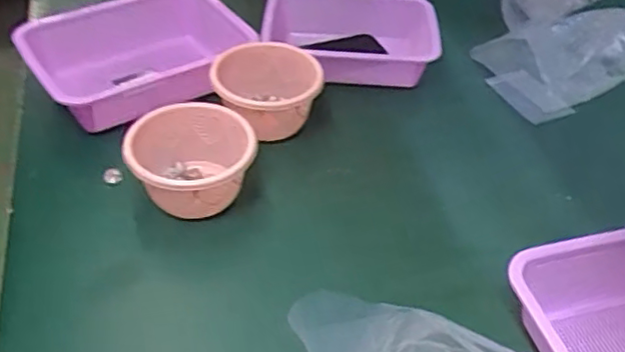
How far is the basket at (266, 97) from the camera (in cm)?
85.6
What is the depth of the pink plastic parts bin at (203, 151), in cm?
75.6
